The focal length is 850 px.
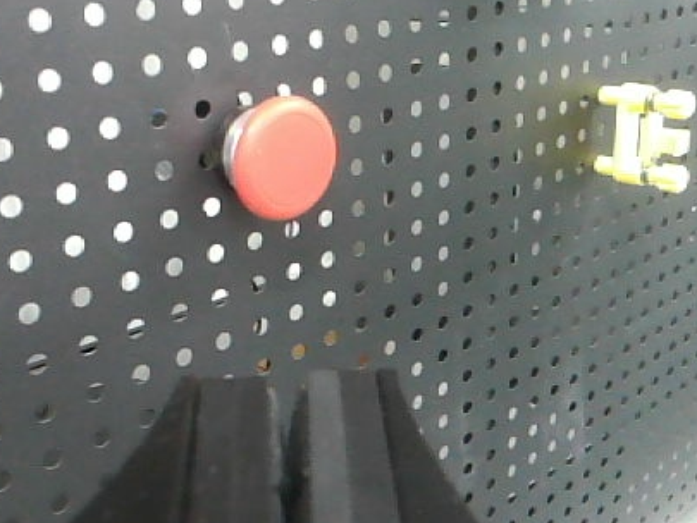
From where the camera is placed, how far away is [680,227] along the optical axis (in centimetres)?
49.2

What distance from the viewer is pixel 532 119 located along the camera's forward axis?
380mm

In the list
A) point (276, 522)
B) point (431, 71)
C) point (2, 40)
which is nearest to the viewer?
point (276, 522)

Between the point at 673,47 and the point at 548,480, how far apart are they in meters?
0.23

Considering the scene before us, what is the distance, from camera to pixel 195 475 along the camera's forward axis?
0.289 feet

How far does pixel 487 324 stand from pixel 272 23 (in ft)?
0.60

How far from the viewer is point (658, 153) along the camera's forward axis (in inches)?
14.90

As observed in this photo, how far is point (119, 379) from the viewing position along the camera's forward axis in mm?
265

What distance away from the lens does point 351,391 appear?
0.11m

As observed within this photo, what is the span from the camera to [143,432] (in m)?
0.28

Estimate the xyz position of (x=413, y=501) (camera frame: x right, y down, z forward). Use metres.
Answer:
(0.006, 0.024, 0.087)

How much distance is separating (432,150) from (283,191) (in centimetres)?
10.6

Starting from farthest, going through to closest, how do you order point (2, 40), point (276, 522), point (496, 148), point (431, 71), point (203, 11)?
point (496, 148), point (431, 71), point (203, 11), point (2, 40), point (276, 522)

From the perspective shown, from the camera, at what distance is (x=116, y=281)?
25.7cm

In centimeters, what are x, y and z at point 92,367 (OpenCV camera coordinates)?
(-7.9, 3.3, 25.8)

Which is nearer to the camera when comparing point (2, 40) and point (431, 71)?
point (2, 40)

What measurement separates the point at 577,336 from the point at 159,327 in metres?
0.25

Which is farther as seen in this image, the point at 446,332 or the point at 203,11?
the point at 446,332

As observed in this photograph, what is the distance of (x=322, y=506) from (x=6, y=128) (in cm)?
17.5

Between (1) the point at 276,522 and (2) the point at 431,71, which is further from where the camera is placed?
(2) the point at 431,71

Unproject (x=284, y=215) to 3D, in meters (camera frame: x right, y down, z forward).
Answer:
(-0.019, -0.014, 0.256)

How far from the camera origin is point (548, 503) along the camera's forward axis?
0.47 metres

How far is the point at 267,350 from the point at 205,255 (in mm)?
48
